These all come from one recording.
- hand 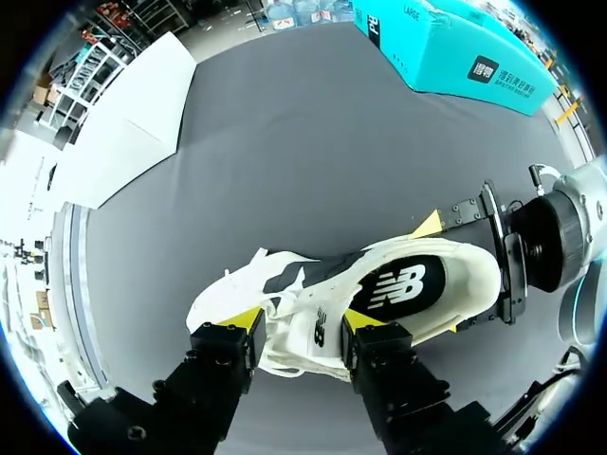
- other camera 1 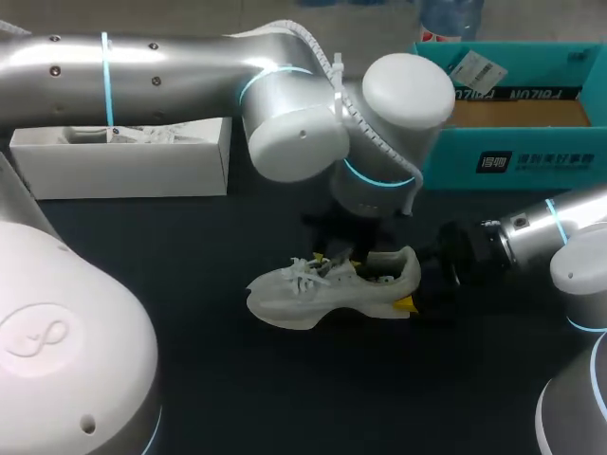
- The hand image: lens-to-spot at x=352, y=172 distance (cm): 21.6
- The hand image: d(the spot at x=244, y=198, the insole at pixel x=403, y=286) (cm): 20.1
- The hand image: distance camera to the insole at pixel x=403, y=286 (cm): 15.9
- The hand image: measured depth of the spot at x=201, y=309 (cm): 17.7
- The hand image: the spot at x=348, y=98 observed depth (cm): 23.0
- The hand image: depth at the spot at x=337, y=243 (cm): 21.0
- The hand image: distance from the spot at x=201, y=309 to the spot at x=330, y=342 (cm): 14.5
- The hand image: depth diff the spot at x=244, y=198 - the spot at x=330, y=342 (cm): 14.0
